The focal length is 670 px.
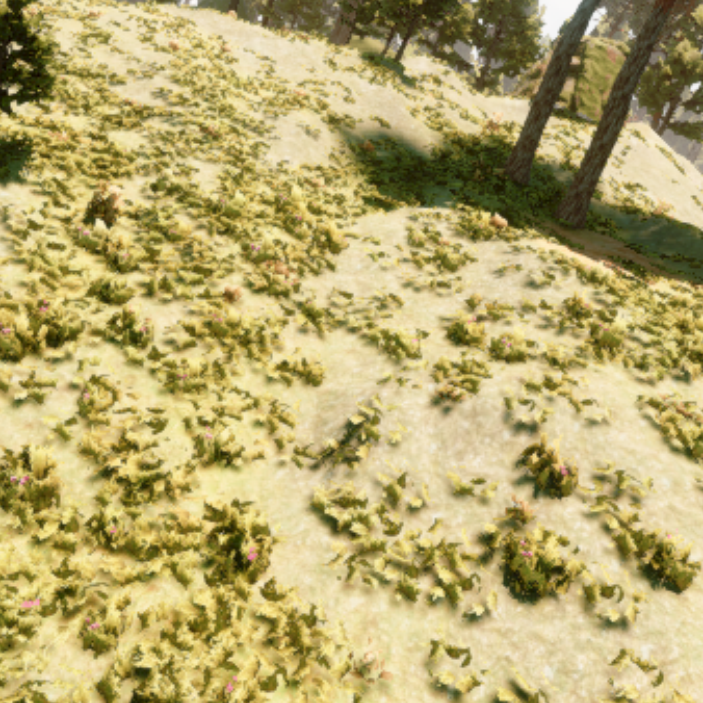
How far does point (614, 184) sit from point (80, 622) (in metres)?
24.5

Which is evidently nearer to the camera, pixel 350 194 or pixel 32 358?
pixel 32 358

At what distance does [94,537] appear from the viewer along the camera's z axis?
7.73 meters

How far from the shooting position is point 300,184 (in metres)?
15.3

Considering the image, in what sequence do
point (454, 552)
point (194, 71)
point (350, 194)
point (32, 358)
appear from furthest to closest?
1. point (194, 71)
2. point (350, 194)
3. point (32, 358)
4. point (454, 552)

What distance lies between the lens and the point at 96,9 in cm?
2123

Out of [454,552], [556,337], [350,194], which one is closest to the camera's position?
[454,552]

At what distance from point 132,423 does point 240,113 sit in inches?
431

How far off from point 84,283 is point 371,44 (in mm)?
52470

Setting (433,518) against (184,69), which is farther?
(184,69)

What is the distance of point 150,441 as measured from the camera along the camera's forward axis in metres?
8.77

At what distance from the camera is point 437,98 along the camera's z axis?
23597 millimetres

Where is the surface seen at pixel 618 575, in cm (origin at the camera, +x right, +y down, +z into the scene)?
(302, 245, 769)

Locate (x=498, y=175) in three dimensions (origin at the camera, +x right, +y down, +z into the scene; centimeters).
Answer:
(422, -510, 1843)

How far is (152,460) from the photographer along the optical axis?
8589mm

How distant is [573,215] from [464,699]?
1422cm

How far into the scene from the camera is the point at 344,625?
7.32 metres

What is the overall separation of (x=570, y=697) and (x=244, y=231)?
9.15m

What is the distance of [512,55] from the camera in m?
37.8

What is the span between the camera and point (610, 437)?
29.7 ft

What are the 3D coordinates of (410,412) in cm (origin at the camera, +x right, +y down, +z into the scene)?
(85, 80, 941)

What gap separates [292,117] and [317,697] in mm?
14378

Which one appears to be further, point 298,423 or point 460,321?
point 460,321
